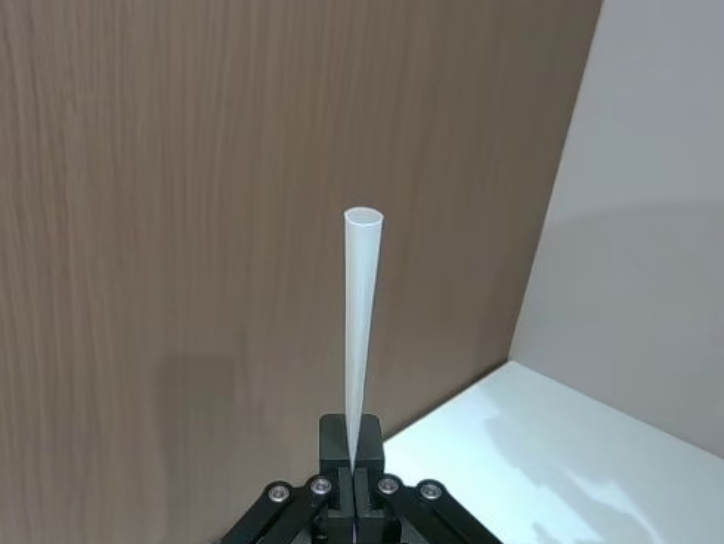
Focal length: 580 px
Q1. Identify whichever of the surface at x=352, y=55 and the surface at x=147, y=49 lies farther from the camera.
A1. the surface at x=352, y=55

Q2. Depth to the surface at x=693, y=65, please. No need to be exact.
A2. approximately 0.59 meters

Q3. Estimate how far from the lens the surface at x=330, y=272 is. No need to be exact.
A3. approximately 0.44 meters

